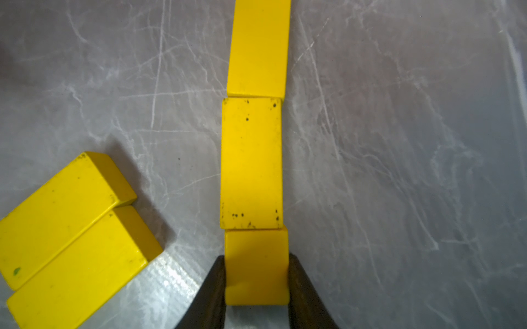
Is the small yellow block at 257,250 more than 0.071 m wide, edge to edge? No.
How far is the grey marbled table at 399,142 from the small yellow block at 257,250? About 9.9 cm.
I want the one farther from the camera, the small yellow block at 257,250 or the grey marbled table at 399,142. The grey marbled table is the more distant one.
